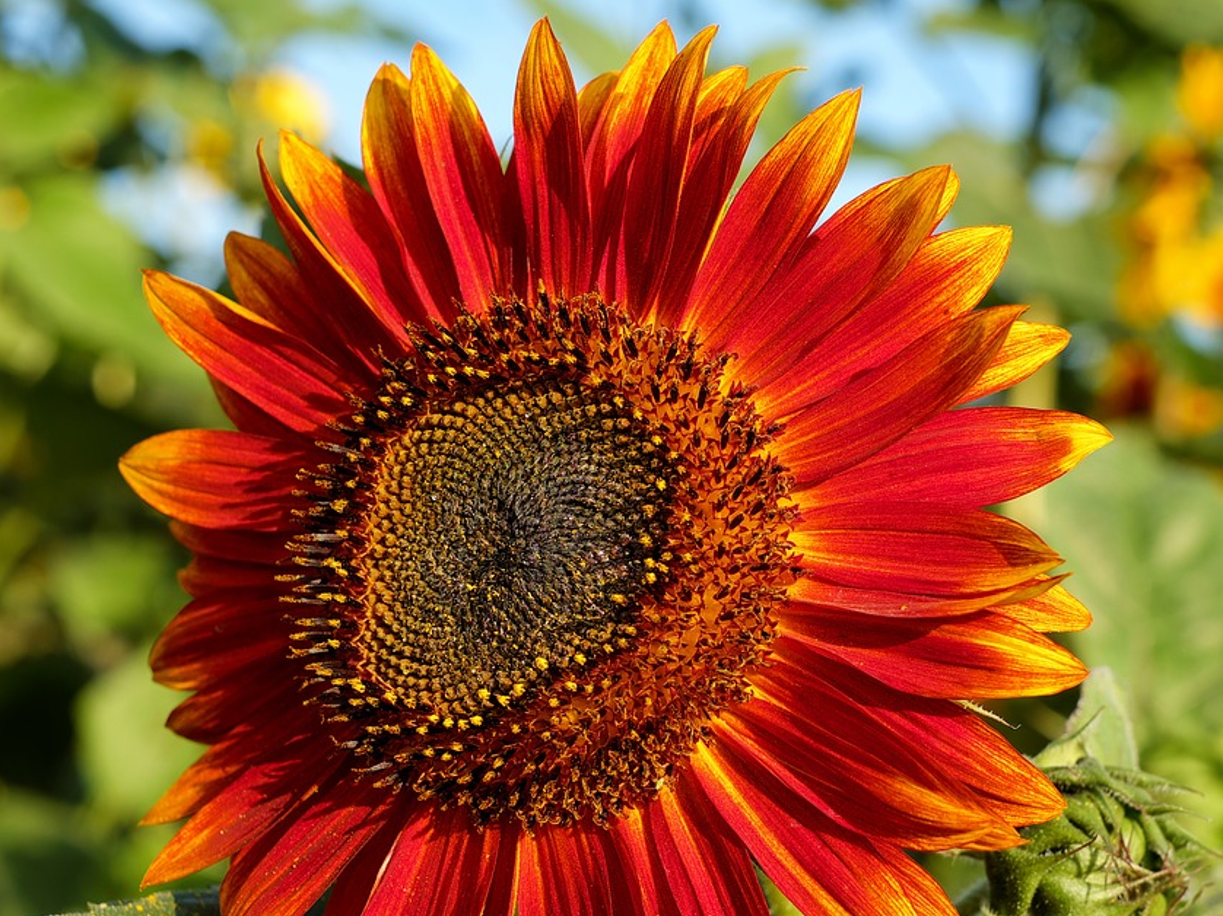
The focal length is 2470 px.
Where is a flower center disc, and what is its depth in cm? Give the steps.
Location: (540, 562)
Edge pixels: (431, 794), (651, 330)
Size in the image = √((651 - 431)² + (794 - 330)²) = 514 px
Real size ≈ 7.1 cm
Distance = focal length · real size / size in the image = 2470 · 7.1 / 514 = 34.1 cm
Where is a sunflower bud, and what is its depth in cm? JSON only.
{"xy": [1093, 884], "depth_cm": 32.3}
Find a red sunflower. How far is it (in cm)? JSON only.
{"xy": [597, 566], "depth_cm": 34.1}
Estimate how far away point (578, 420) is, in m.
0.350
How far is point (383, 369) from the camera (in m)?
0.349
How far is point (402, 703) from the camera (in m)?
0.335
